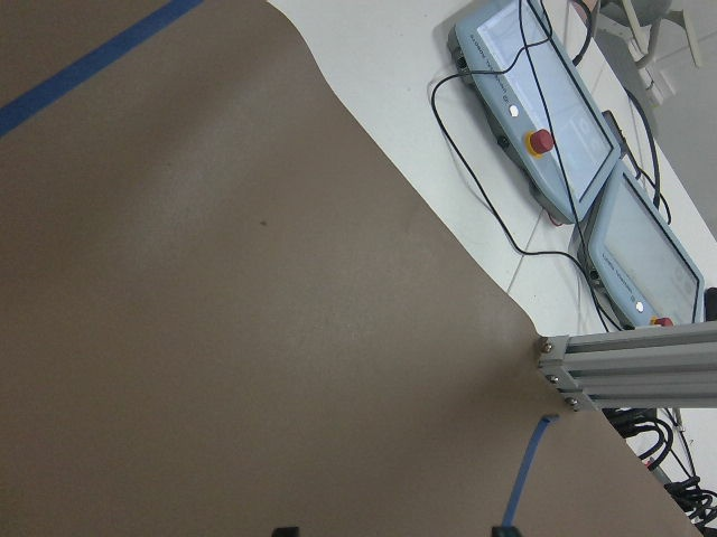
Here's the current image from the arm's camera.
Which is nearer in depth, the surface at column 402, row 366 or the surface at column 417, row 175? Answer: the surface at column 402, row 366
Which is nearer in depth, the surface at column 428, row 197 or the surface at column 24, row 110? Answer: the surface at column 24, row 110
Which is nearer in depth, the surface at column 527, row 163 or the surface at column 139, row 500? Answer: the surface at column 139, row 500
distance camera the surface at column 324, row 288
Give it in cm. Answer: about 32.2 centimetres
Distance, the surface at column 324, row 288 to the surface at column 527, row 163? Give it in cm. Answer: about 41.9 centimetres
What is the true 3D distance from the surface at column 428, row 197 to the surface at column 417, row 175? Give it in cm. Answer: about 2.7 centimetres
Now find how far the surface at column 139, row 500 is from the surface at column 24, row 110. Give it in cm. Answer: about 18.7 centimetres
